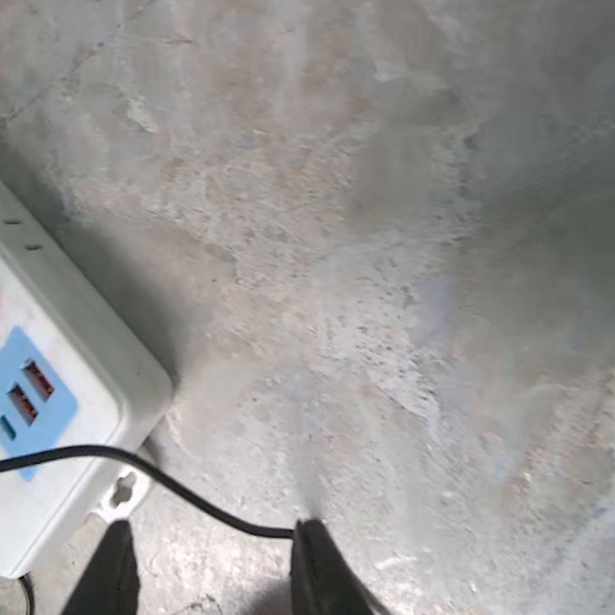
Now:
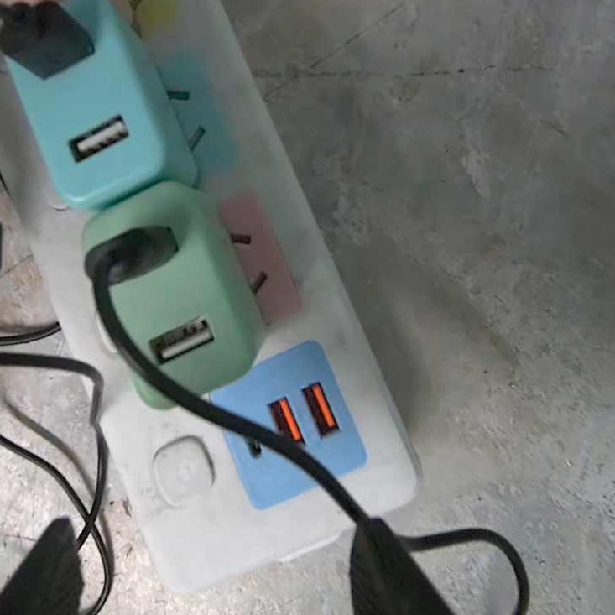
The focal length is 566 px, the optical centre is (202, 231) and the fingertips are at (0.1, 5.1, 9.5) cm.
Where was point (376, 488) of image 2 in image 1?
[92, 427]
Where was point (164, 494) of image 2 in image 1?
out of view
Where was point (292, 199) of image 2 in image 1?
out of view
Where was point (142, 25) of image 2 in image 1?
out of view
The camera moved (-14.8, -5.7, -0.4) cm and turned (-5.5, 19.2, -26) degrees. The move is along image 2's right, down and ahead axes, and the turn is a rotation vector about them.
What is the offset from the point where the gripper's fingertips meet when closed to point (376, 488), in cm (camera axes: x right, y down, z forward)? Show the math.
Match in image 1: (92, 427)
Lens distortion: small
Without the rotation = (92, 427) rotated by (5.5, -19.2, 26) degrees = (-193, 273)
Disparity in x = -193 − 376 = -569 px
Pixels from centre = -193 − 202 = -395 px
Depth = (focal length × move right − pixels from centre × move ahead) ÷ disparity = (566 × (-14.8) − (-395) × (-0.4)) ÷ (-569) = (-8376.8 − 158) ÷ (-569) = -8534.8 ÷ (-569) = 15.0 cm
Right of the camera ≈ 4.6 cm
Down from the camera ≈ 6.4 cm
Offset = (right, down, depth) − fingertips = (4.6, 6.4, 15.0) − (0.1, 5.1, 9.5) = (4.5, 1.3, 5.5) cm
Would closing now pinch that exact spot? no
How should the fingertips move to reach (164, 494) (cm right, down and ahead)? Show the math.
Match in image 1: out of view, so can't triangulate
Estimated depth ≈ 15.5 cm
Right of the camera ≈ -1.1 cm
Down from the camera ≈ 6.7 cm
Offset = (right, down, depth) − fingertips = (-1.1, 6.7, 15.5) − (0.1, 5.1, 9.5) = (-1.2, 1.6, 6.0) cm
Would closing now pinch that exact spot? no
